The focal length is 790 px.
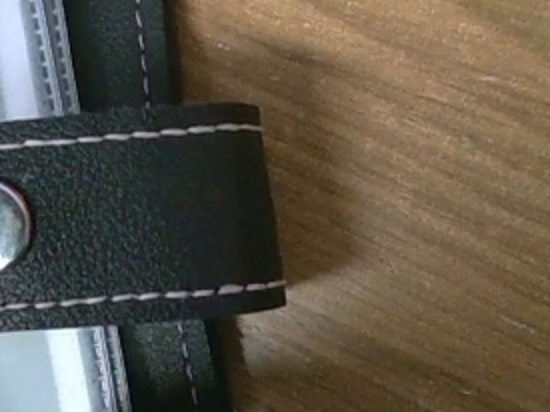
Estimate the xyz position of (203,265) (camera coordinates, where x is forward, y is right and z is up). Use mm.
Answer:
(79, -7, -6)

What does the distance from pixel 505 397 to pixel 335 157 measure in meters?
0.032

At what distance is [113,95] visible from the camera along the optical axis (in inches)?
3.79

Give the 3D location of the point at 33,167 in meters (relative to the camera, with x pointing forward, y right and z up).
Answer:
(0.077, -0.024, 0.004)

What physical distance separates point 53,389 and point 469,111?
0.060m

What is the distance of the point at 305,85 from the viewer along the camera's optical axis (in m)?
0.094

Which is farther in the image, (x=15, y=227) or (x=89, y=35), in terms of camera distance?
(x=89, y=35)

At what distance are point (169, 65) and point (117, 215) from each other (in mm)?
25

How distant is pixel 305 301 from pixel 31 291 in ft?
0.109

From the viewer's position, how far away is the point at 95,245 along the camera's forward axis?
3.06 inches

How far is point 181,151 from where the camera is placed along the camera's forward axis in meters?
0.079

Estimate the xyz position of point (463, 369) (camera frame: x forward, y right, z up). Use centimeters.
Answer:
(8.9, 2.0, -1.8)

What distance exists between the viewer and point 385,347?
92mm

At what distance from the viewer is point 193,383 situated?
0.095m

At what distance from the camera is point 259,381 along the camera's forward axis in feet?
0.319

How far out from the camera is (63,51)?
96 millimetres

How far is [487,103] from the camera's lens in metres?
0.087
